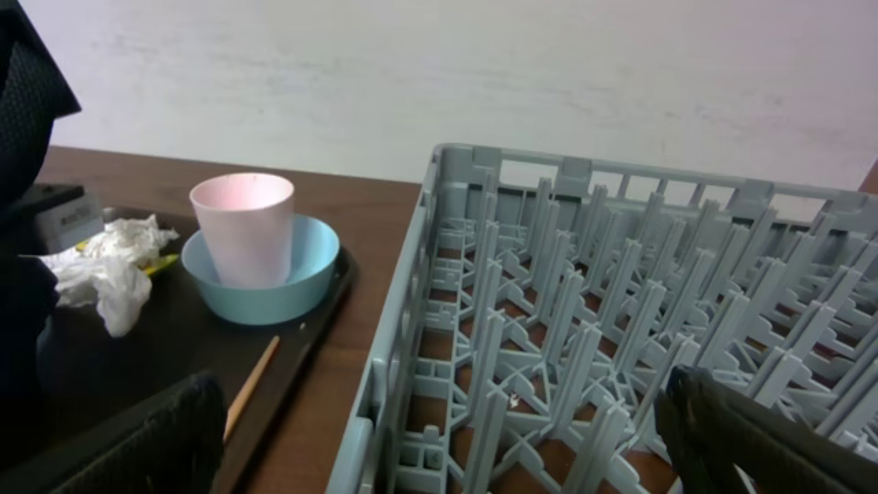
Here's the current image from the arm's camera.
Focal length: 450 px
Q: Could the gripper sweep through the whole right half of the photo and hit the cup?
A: No.
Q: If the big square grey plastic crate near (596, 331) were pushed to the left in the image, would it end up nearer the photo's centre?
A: Yes.
